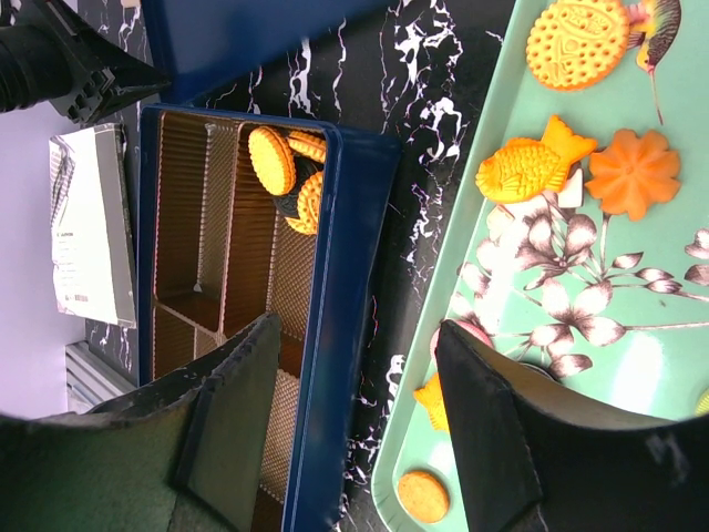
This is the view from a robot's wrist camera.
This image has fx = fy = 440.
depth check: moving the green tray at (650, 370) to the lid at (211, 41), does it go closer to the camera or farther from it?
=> farther
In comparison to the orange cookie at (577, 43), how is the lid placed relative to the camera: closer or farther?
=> farther
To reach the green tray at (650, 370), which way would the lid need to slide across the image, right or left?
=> right
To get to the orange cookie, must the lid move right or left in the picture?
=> right
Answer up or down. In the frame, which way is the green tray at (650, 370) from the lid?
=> down
